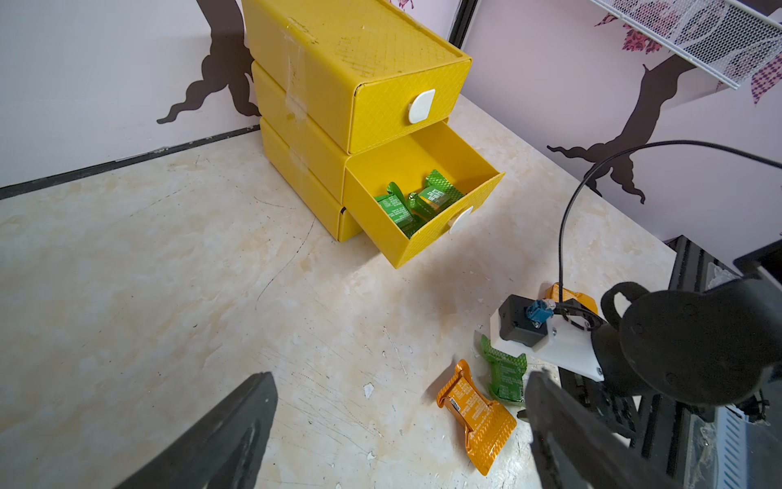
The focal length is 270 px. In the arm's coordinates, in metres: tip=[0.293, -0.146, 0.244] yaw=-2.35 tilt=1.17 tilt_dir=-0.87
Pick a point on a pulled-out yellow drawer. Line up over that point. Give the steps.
Pulled-out yellow drawer: at (433, 148)
Going straight down, the gripper lands at: (346, 444)
Error right in the image ≈ 0.091 m
Error up in the image ≈ 0.347 m
Image right, in the arm's axes = (cos(yaw), sin(yaw)) = (cos(-2.35), sin(-2.35)) = (-0.703, -0.711)
Image up, in the arm's axes = (-sin(yaw), cos(yaw)) = (0.711, -0.703)
Move = error right * image right + error up * image up = 0.091 * (-0.703, -0.711) + 0.347 * (0.711, -0.703) = (0.183, -0.309) m
New position = tip + move = (0.293, -0.146) + (0.183, -0.309) = (0.476, -0.455) m
Distance to move = sqrt(0.183^2 + (-0.309)^2) = 0.359 m
Already lined up (within 0.02 m)? 0.359 >= 0.02, so no
